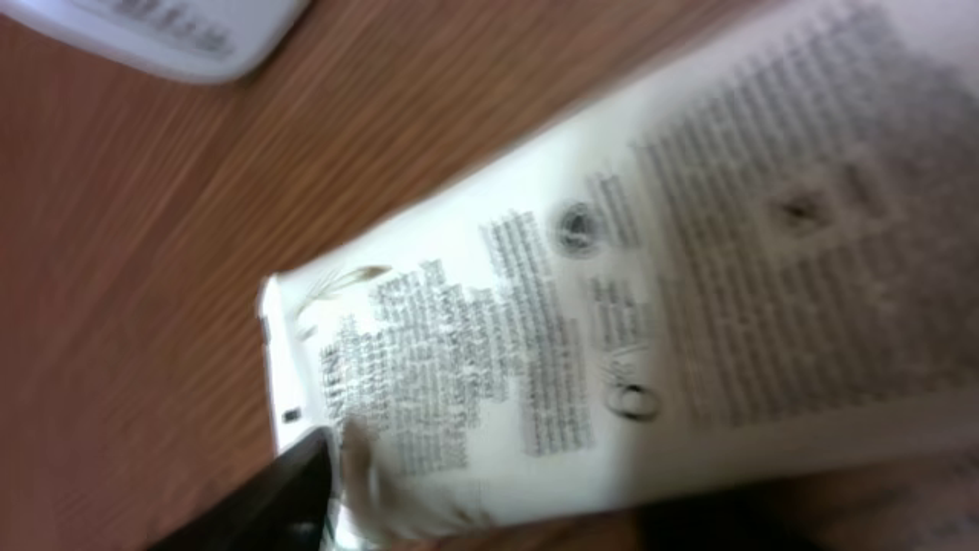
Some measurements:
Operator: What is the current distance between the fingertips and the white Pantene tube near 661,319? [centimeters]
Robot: 4.3
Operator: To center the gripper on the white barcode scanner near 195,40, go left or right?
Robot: left
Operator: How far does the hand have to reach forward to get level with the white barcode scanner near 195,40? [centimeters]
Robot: 7.7
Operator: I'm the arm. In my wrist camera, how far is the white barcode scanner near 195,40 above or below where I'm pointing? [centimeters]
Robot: up 7.3
